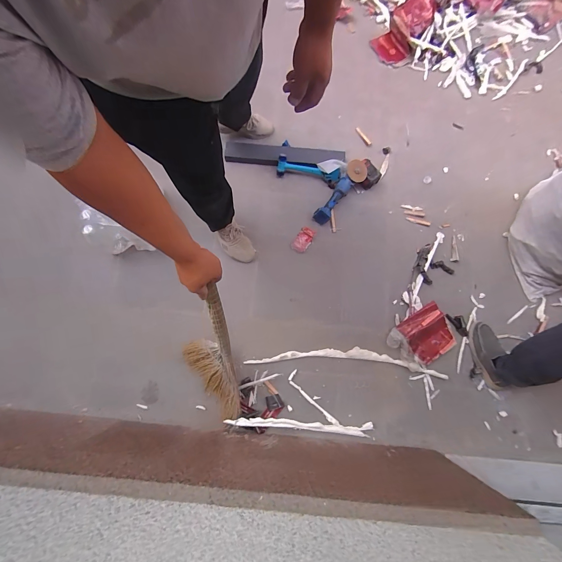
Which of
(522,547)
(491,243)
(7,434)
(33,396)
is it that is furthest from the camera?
(491,243)

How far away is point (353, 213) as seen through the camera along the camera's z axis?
51.91 inches

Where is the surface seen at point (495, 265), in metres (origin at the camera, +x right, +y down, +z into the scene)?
(0.948, -0.066, 1.260)

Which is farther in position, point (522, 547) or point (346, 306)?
point (346, 306)

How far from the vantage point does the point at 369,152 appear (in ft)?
4.49

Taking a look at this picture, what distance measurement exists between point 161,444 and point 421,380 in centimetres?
99.6

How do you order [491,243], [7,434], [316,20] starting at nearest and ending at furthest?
[316,20] → [7,434] → [491,243]

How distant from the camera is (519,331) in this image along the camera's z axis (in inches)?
48.36

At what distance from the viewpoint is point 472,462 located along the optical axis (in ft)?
3.59

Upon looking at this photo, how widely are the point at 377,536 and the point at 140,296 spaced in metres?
1.15

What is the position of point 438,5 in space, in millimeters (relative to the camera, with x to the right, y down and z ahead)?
(787, -1378, 1426)

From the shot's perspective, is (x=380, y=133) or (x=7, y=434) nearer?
(x=7, y=434)

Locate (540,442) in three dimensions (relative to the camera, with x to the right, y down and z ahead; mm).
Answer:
(1056, 657, 1161)

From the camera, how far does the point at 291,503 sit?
2.149 feet

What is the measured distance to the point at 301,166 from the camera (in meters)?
1.29

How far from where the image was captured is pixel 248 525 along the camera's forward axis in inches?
23.62

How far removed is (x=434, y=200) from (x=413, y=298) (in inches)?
18.70

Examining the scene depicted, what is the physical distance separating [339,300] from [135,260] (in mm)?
924

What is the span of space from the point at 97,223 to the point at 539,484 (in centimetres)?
194.0

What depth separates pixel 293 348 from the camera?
3.866 ft

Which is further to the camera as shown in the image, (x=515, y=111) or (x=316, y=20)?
(x=515, y=111)

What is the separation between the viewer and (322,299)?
1243 millimetres

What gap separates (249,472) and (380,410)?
0.63 m
